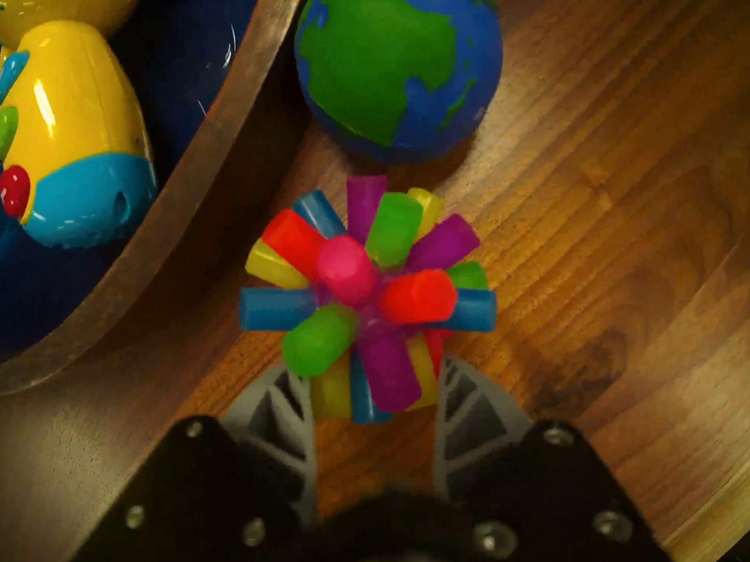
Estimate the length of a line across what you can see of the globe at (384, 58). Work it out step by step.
Actual span ≈ 5.7 cm
Edges: (298, 73), (501, 39)
Span in the image = √((501 - 298)² + (73 - 39)²) = 206 px
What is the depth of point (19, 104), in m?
0.10
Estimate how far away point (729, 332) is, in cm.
13.3
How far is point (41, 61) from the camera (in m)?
0.10
